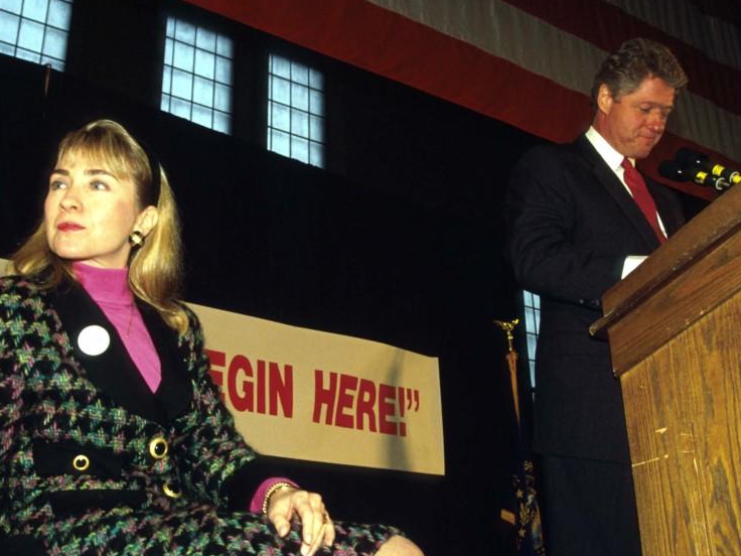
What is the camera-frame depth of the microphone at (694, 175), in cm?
173.9
